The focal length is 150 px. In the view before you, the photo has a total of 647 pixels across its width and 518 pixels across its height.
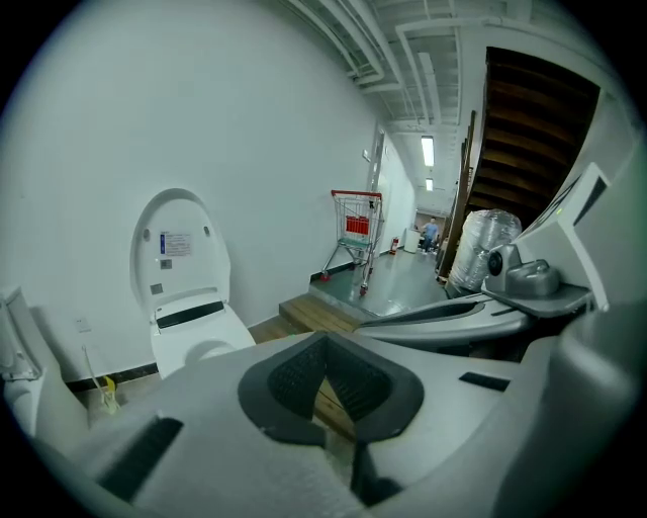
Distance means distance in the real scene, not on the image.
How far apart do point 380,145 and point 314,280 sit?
6.928 ft

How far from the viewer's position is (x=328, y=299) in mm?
1322

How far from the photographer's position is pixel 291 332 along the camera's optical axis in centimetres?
105.8

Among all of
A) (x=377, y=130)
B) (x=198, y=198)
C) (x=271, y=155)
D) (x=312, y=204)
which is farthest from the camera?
(x=377, y=130)

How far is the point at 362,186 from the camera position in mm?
1791

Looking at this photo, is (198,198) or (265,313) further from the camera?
(265,313)

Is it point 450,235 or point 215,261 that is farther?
point 450,235

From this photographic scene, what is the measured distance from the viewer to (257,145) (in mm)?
717

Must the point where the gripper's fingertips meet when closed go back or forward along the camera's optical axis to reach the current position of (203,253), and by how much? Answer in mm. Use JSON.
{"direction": "forward", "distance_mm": 486}

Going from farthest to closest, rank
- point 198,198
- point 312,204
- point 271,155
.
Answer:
point 312,204 > point 271,155 > point 198,198

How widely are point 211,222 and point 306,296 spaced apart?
3.306ft

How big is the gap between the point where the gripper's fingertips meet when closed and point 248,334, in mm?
628

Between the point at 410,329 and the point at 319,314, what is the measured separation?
46.26 inches

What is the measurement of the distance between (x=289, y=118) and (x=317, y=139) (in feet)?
0.98

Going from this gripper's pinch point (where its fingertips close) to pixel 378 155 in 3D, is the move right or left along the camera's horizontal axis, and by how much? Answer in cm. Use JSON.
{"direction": "right", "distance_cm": 77.6}

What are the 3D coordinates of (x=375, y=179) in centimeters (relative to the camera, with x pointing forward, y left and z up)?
(197.1, -72.9, 108.7)

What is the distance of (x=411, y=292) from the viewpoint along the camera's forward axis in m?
1.56

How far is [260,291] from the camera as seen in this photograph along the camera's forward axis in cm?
101.7

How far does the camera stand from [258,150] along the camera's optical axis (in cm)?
73.1

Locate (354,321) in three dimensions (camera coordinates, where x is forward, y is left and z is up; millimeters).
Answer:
(1141, -239, -516)

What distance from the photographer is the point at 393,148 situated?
2282mm

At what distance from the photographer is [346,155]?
1.38 meters

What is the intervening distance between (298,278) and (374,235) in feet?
2.74

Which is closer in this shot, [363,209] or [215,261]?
[215,261]

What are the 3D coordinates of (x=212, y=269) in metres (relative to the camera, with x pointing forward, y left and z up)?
(0.630, 0.529, -0.064)

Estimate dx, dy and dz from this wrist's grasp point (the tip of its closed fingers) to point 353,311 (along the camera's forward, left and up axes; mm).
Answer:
(1082, -230, -396)

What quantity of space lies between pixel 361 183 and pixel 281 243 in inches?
51.16
